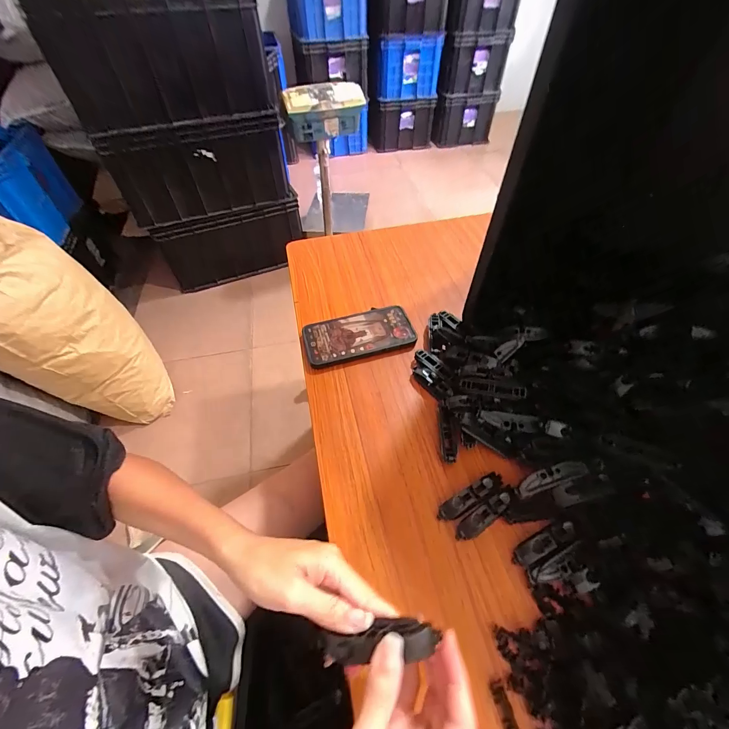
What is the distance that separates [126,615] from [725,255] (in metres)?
0.853

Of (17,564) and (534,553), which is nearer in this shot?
(17,564)

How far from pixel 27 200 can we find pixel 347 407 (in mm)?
1757

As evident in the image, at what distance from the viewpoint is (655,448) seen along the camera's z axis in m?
0.358

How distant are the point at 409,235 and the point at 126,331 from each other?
92.1cm

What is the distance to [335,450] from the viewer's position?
39.3cm

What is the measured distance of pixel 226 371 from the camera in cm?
131.3

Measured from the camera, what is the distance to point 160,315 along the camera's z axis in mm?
1521

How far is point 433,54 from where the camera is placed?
201.1 centimetres

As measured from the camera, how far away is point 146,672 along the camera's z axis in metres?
0.367

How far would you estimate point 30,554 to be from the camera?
0.792 feet

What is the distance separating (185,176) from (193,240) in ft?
1.488

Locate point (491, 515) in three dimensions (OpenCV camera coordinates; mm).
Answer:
(127, 151, 335)

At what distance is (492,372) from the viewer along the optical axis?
16.09 inches

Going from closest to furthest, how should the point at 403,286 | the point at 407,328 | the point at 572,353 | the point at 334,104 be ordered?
the point at 572,353, the point at 407,328, the point at 403,286, the point at 334,104

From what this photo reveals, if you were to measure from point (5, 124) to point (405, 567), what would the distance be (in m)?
2.251

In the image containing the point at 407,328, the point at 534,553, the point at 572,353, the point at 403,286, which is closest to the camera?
the point at 534,553

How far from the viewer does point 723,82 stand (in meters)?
0.303

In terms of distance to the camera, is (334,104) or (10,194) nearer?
(334,104)

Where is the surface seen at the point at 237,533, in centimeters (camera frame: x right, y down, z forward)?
(-9.9, 13.2, 26.0)

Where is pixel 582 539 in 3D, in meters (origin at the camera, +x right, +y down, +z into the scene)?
(0.207, 0.166, 0.316)

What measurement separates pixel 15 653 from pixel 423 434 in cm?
35.7

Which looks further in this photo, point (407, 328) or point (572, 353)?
point (407, 328)
